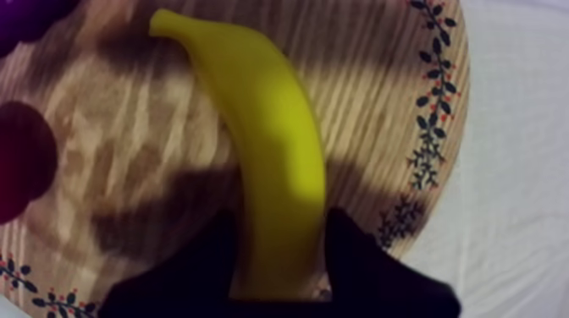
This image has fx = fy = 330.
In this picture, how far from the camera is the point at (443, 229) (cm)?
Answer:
About 18 cm
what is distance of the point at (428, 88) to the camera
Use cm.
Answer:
About 15 cm
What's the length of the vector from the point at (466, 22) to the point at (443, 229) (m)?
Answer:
About 0.12 m
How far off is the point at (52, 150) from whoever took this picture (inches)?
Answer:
About 5 in
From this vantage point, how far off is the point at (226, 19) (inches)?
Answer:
About 5 in
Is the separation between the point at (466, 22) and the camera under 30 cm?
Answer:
Yes
